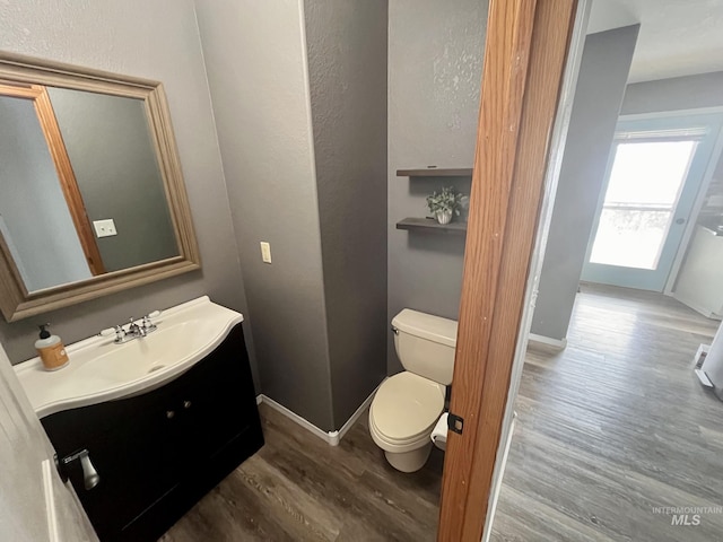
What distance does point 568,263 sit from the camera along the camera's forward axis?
2275 millimetres

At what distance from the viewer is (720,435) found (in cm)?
164

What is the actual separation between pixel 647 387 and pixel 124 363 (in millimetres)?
3181

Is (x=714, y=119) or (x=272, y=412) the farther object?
(x=714, y=119)

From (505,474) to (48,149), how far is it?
2.49 metres

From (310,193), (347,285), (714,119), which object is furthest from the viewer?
(714,119)

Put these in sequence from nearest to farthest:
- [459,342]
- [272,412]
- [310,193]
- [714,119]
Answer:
[459,342], [310,193], [272,412], [714,119]

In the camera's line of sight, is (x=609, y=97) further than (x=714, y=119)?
No

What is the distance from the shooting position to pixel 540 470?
1.51 m

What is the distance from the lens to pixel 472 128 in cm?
137

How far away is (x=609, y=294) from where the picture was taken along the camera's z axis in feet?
11.7

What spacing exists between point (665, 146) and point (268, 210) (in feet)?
14.6

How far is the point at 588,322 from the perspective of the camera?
2914 millimetres

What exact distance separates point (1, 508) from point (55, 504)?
0.30 meters

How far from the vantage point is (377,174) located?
1.59m

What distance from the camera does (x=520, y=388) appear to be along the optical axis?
2094 mm

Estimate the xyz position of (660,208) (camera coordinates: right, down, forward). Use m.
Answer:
(3.61, -0.76, 3.40)

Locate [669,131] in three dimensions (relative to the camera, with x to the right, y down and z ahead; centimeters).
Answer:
(340, -154, 311)

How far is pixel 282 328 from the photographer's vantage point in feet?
5.28

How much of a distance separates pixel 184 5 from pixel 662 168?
476 centimetres

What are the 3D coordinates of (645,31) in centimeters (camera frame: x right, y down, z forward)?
(198, -167, 196)

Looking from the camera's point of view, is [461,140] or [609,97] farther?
[609,97]

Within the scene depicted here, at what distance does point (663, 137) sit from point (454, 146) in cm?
349
